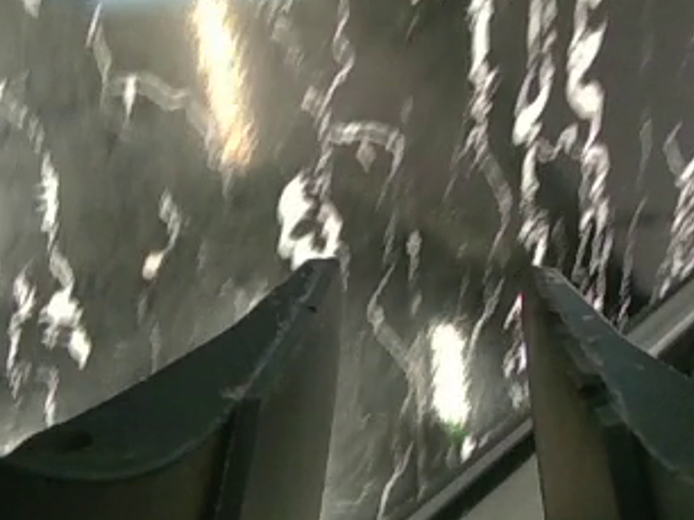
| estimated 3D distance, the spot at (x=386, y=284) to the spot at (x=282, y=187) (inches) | 3.2 |
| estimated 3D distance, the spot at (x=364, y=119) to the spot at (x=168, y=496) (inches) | 10.8 |
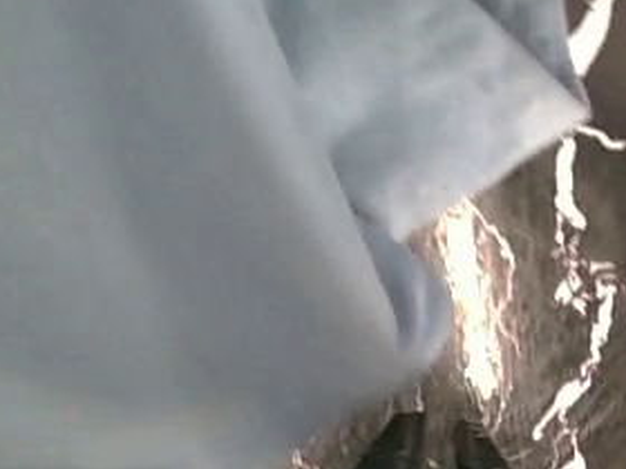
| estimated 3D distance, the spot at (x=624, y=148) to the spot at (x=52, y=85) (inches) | 5.1 |
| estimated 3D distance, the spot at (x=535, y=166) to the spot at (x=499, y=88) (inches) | 1.7 |
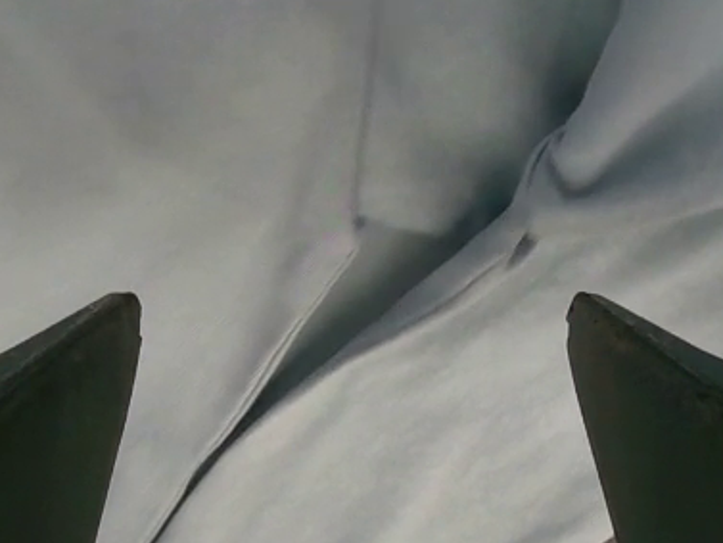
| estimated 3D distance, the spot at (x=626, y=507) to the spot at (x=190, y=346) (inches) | 4.9 |
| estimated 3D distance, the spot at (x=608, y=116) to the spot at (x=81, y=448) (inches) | 4.3 |
